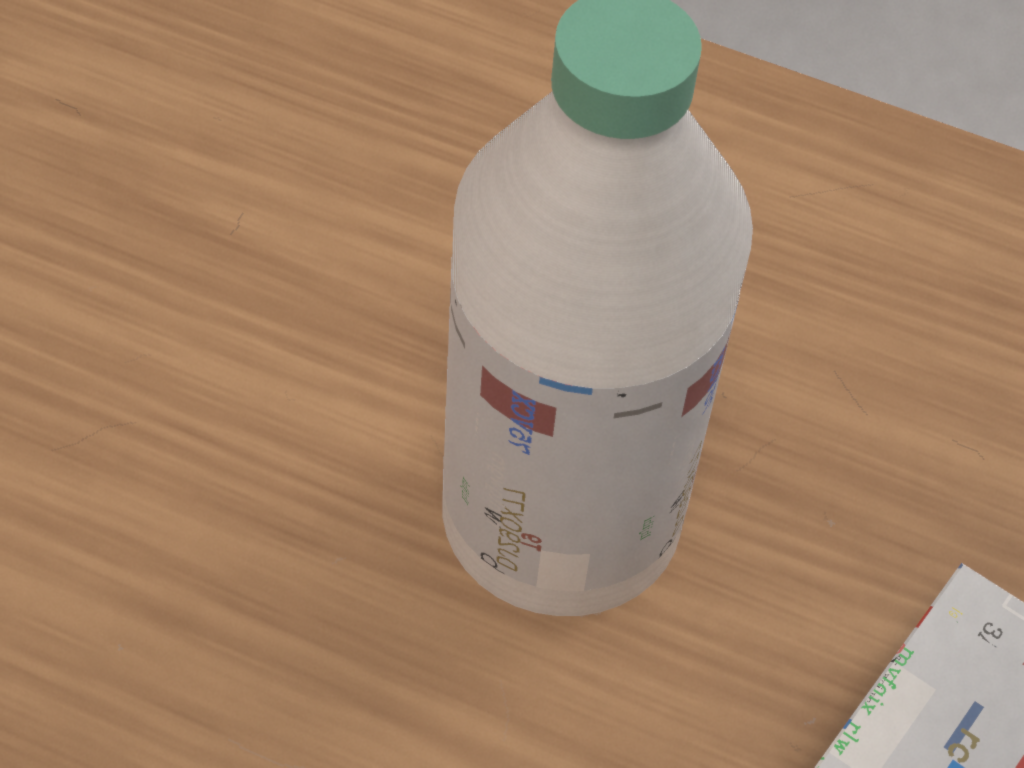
1. Is the bottle at 589,318 less than 100 centimeters away from where the picture was taken?
Yes.
2. depth from camera for the spot at 705,536
Round it.
Around 56 centimeters.
3. What's the camera's distance to the spot at 622,247? Round it.
Around 42 centimeters.
4. distance from camera to the spot at 215,470? Round it.
Around 56 centimeters.
